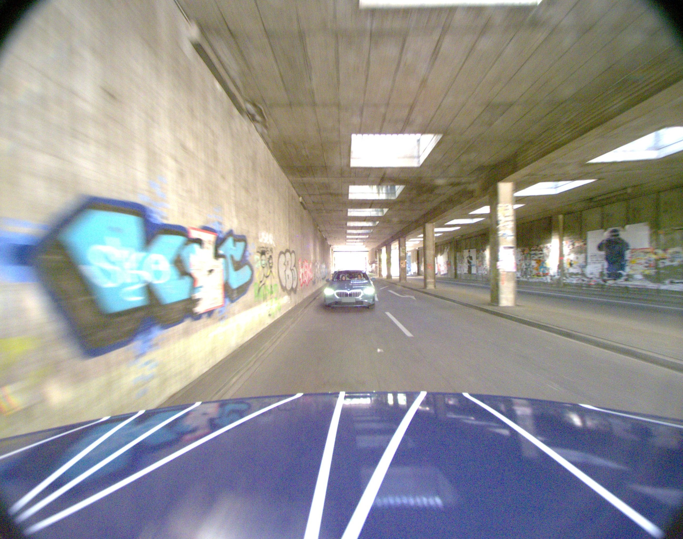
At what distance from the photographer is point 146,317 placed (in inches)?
98.8

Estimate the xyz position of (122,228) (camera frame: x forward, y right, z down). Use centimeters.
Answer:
(229, -210, -42)

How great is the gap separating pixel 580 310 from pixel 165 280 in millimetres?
11500

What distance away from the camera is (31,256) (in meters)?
1.63

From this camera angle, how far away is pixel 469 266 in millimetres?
25877

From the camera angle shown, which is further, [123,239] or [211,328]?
[211,328]

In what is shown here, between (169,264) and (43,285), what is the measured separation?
4.00 feet

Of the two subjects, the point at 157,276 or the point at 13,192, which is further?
the point at 157,276

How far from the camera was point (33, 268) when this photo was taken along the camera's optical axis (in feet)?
5.34

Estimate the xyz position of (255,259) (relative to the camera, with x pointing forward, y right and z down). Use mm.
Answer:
(5591, -2027, -295)

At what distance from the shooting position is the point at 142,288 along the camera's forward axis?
251 cm

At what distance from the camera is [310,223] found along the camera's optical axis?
14842 mm

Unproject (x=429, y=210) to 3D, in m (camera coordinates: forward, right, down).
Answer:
(13.74, 4.99, -3.53)

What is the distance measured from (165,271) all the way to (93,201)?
99 centimetres

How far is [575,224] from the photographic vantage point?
548 inches

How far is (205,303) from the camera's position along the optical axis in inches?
142

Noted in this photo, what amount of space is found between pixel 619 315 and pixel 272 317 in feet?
34.0

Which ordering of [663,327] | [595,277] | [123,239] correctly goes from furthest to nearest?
[595,277] > [663,327] > [123,239]

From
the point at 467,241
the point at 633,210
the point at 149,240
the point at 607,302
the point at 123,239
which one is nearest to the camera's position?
the point at 123,239

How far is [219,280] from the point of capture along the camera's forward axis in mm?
4004

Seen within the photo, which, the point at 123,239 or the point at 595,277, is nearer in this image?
the point at 123,239

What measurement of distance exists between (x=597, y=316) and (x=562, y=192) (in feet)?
23.4

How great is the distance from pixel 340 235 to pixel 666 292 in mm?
20351
